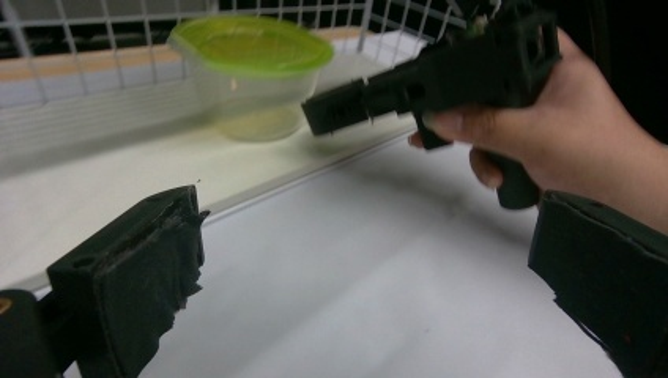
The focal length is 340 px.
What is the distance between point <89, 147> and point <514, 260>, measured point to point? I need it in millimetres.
283

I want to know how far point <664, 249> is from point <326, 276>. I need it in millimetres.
147

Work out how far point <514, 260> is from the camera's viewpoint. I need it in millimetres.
222

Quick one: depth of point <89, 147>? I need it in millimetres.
214

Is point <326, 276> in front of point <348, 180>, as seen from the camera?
yes

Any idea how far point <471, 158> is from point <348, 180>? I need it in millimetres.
87

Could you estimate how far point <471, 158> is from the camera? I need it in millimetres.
224

